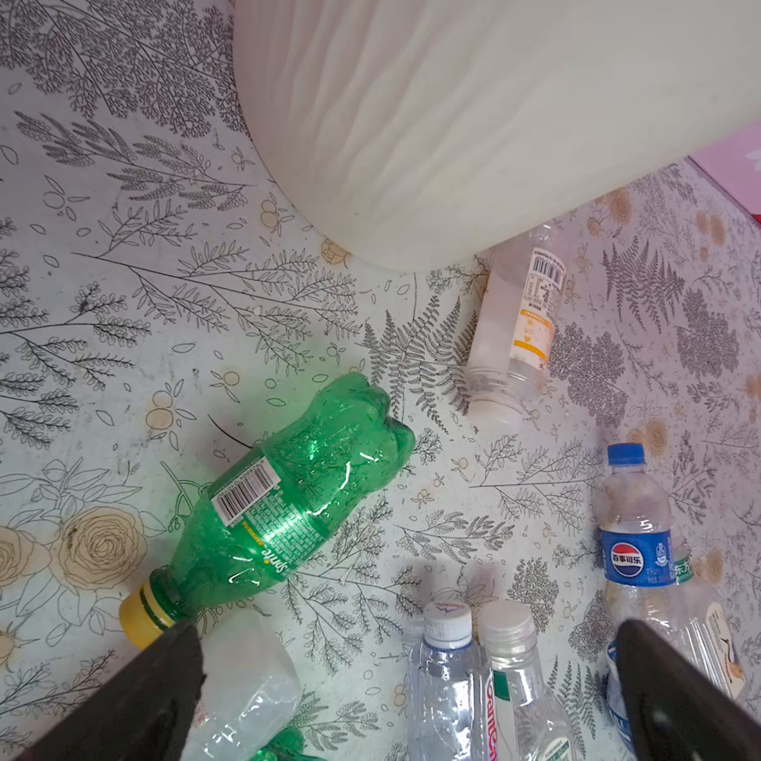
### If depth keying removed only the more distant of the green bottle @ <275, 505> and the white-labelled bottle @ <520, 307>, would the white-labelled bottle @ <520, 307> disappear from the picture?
Yes

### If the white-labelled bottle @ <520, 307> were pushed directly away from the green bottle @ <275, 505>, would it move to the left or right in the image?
Right

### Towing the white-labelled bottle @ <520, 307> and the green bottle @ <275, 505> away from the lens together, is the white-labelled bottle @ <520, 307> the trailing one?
No

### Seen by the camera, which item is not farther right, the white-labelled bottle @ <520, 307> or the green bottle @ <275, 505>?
The green bottle

